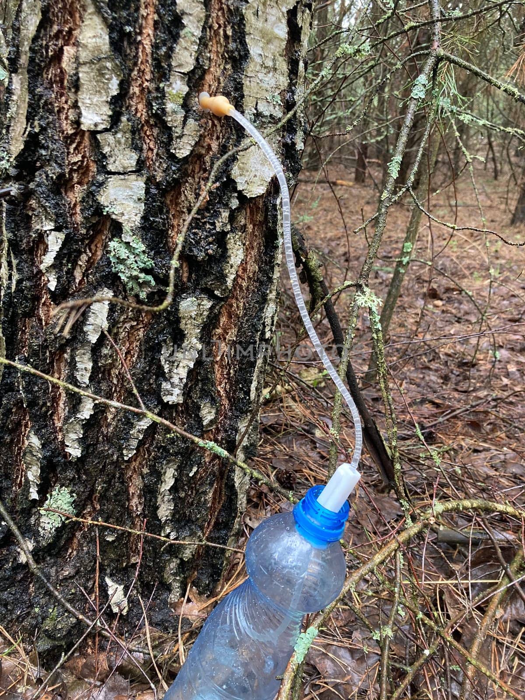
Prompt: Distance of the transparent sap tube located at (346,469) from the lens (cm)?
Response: 28.1cm

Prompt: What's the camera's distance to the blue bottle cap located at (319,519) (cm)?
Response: 28.1cm

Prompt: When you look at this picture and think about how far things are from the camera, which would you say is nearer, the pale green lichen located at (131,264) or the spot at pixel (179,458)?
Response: the pale green lichen located at (131,264)

